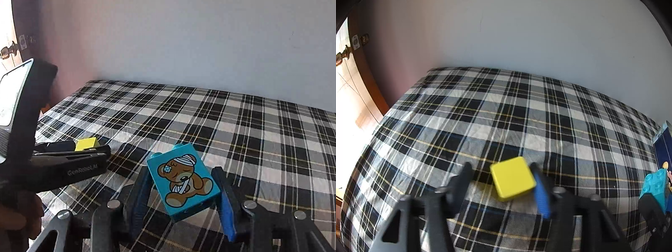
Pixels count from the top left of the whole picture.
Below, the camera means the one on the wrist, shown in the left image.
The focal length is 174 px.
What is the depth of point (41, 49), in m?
0.51
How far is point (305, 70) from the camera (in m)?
0.25
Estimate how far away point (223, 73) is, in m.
0.32
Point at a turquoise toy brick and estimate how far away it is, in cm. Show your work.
Pixel: (182, 189)
Edges: (157, 191), (208, 169)
Size in the image = sqrt((208 - 157)^2 + (191 - 169)^2) = 56 px
Real size: about 3.1 cm
Distance from the camera = focal length * real size / size in the image = 174 * 3.1 / 56 = 9.6 cm
